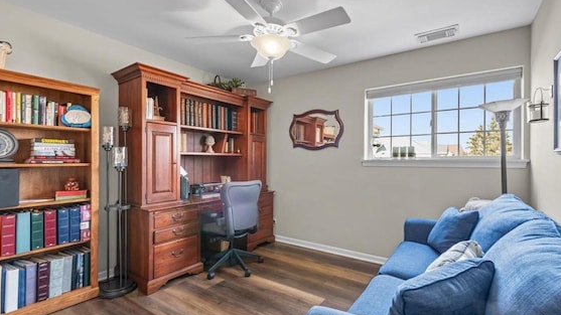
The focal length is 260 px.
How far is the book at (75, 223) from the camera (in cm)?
220.1
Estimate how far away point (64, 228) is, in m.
2.145
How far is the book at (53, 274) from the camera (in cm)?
209.0
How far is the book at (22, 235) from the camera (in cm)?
195.6
